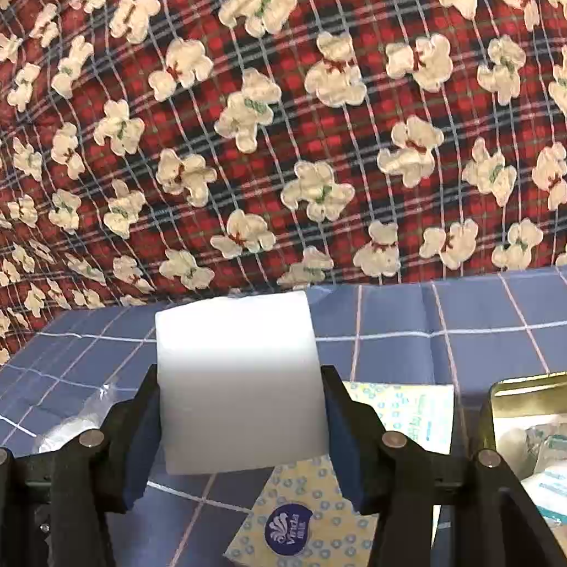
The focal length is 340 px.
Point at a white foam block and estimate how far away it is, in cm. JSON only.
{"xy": [237, 364], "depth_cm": 10.1}
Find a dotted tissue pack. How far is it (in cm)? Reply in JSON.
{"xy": [302, 536], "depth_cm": 11.8}
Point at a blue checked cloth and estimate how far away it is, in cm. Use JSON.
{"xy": [470, 334], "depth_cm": 25.6}
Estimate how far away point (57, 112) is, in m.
0.352
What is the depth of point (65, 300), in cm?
59.5
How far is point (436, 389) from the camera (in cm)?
16.4
